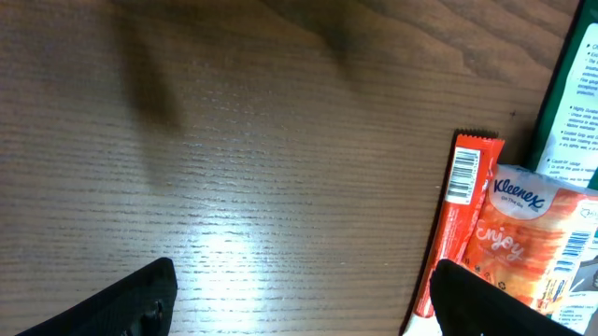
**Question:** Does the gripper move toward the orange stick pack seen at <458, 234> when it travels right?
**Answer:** Yep

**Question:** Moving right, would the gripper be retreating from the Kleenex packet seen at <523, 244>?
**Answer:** Nope

